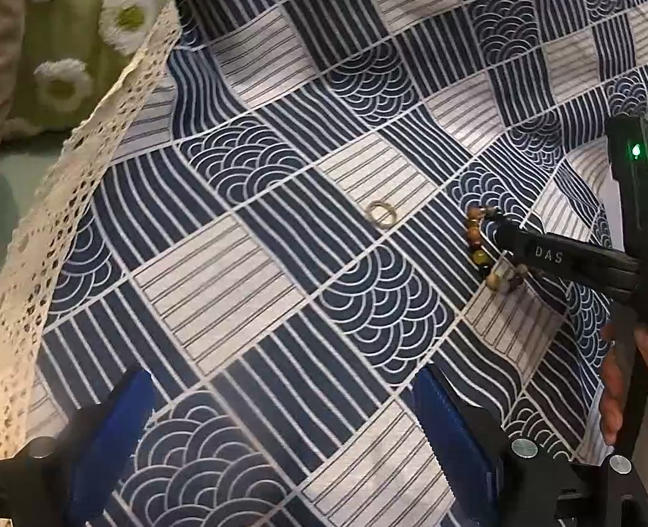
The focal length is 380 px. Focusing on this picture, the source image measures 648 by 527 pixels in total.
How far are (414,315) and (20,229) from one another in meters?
0.233

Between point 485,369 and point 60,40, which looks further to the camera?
point 485,369

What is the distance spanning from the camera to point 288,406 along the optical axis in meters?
0.187

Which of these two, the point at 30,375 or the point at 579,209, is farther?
the point at 579,209

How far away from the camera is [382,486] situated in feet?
0.583

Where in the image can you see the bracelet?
(477, 243)

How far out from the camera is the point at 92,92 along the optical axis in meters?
0.197

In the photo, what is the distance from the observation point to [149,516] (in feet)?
0.461

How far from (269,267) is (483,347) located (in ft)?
0.490

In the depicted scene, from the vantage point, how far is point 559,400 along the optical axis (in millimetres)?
232

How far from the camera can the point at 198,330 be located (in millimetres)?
194

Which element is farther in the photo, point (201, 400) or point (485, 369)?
point (485, 369)

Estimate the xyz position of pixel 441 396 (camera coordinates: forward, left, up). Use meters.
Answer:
(0.099, -0.034, -0.036)

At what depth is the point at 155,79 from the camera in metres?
0.212

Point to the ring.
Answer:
[379, 213]

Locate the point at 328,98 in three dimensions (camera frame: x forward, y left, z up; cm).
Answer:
(31.7, -0.7, 14.5)

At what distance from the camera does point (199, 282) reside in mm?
207

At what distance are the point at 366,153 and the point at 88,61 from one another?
214 millimetres

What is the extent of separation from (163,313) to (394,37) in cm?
28.9
